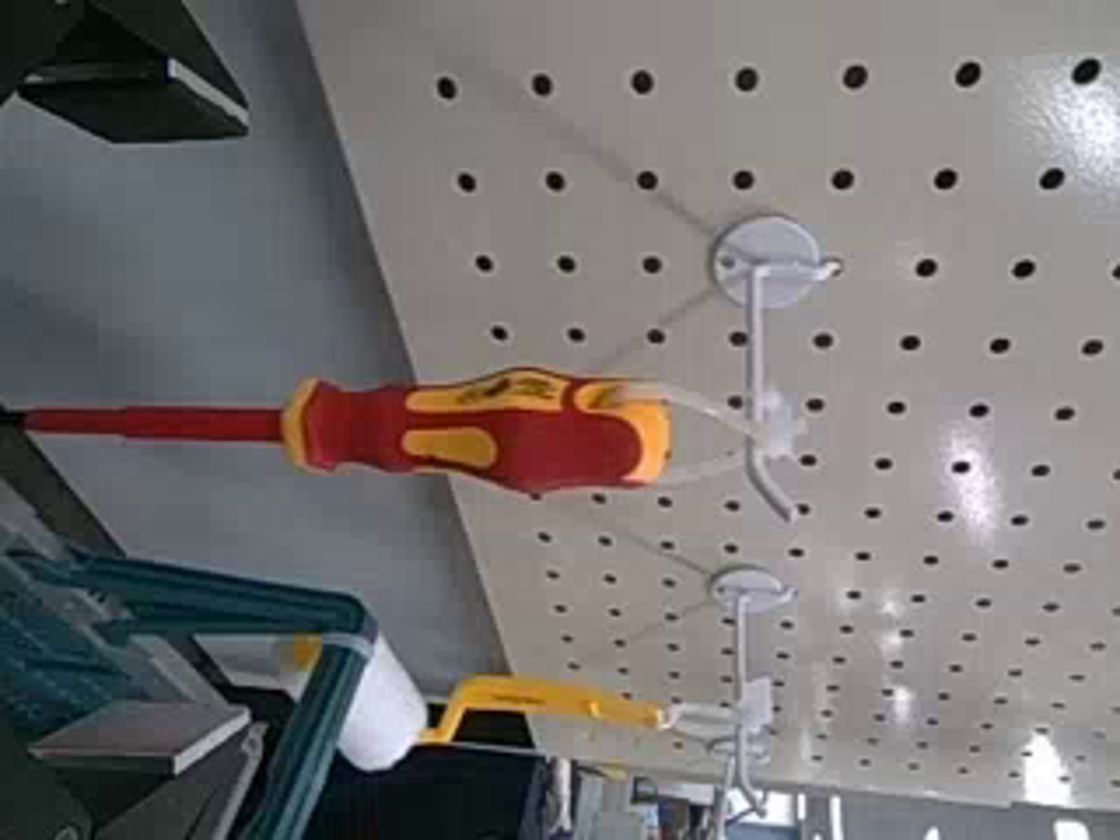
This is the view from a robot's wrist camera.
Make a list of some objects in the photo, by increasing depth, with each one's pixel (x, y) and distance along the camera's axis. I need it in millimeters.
white metal hook: [764, 260]; 240 mm
yellow paint roller: [705, 722]; 324 mm
white metal hook: [743, 593]; 357 mm

